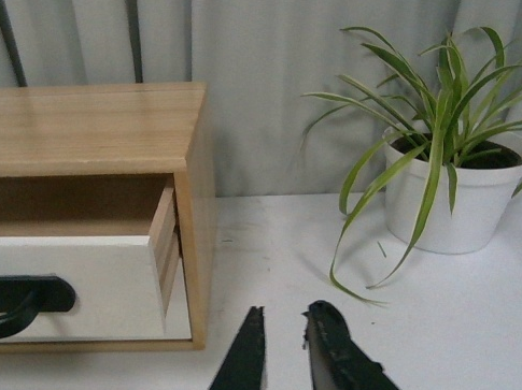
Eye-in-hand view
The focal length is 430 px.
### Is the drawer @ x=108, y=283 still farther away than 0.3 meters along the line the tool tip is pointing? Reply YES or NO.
NO

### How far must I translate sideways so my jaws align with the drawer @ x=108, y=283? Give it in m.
Left 0.086 meters

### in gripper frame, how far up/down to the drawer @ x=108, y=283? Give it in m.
Down 0.100 meters

